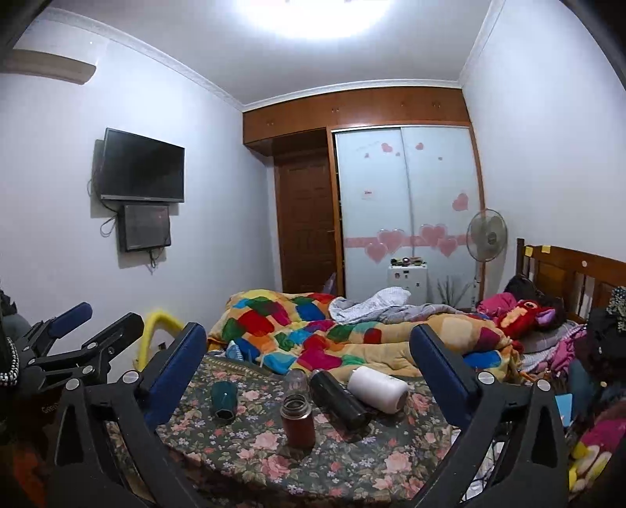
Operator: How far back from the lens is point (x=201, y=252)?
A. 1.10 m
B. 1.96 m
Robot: B.
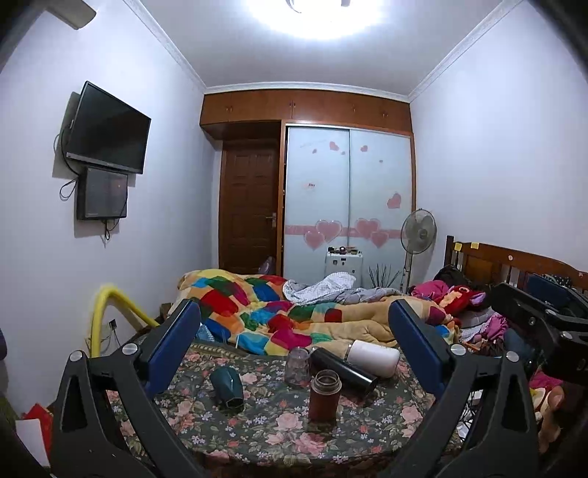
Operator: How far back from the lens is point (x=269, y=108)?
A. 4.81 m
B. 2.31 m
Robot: B.
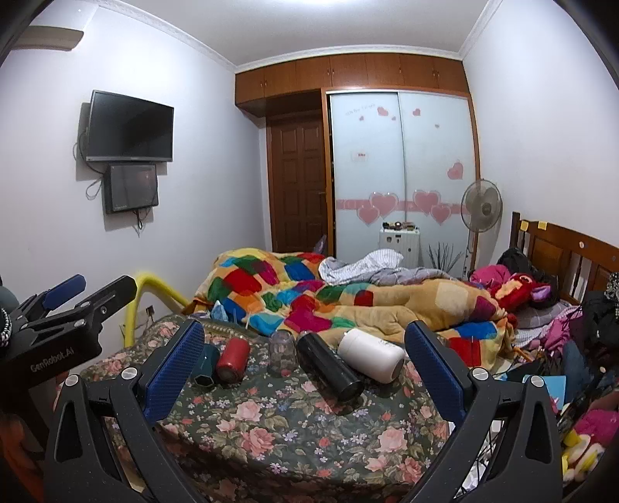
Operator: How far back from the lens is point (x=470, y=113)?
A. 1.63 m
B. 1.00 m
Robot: A.
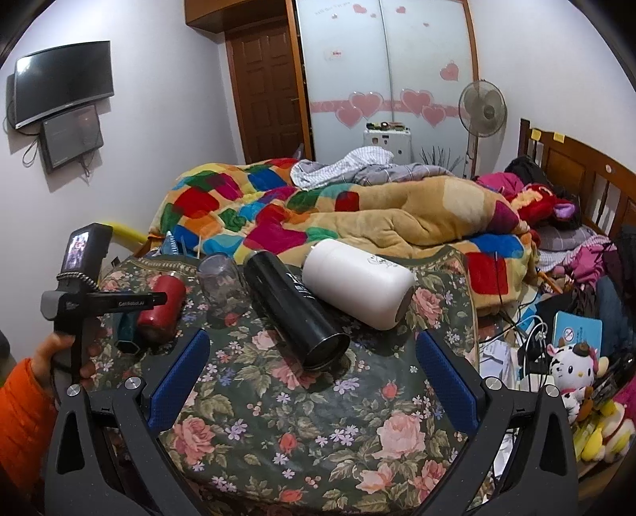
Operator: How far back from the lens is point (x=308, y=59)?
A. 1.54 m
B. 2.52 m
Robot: A.
